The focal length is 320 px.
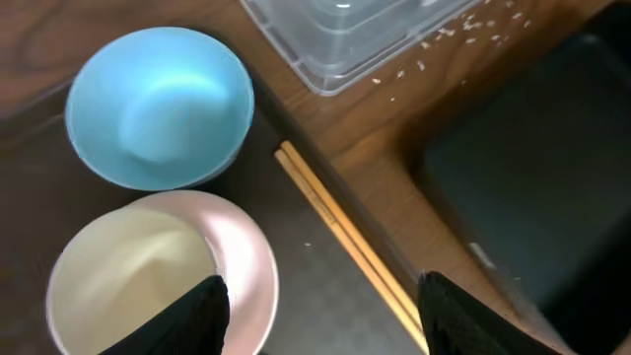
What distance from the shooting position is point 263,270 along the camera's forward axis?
0.18 meters

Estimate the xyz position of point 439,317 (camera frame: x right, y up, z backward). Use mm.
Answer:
(27, -31, -70)

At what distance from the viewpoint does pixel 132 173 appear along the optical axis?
0.22 metres

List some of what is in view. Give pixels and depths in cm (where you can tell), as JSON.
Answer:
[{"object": "wooden chopsticks", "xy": [339, 232], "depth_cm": 24.3}, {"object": "light blue bowl", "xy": [158, 104], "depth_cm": 25.4}, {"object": "small cup", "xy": [129, 276]}, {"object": "white bowl", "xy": [246, 266], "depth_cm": 18.7}]

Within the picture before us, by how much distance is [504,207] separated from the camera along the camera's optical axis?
26.5cm

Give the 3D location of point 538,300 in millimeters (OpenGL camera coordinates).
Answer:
(172, -95, -246)

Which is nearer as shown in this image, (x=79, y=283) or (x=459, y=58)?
(x=79, y=283)

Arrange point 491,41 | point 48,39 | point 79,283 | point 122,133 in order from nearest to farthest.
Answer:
point 79,283
point 122,133
point 48,39
point 491,41

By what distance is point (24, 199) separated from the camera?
0.23 m

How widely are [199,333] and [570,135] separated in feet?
1.12

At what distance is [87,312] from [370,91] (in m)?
0.25

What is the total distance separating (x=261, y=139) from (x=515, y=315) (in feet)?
0.79

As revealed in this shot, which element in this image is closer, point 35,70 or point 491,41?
point 35,70

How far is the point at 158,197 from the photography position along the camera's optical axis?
7.64 inches

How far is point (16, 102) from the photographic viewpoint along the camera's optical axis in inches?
9.87

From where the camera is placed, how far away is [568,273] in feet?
0.83

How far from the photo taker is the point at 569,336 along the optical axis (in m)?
0.24

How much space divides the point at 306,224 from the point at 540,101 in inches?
9.59
